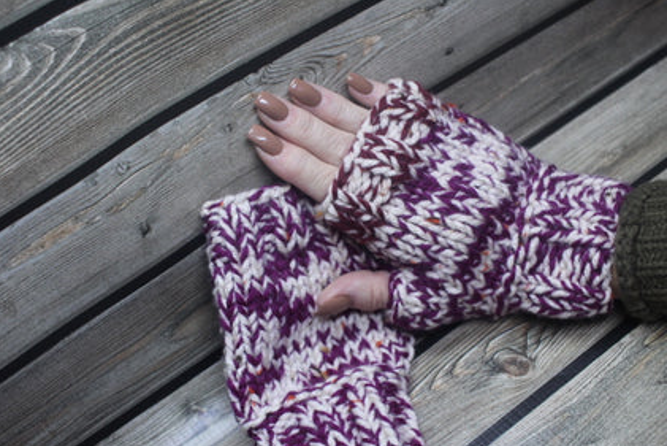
From where this photo was taken, how far away is the knitted fingerless mitt at pixel <471, 216> (cm)? Return JSON.
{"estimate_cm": 62.1}
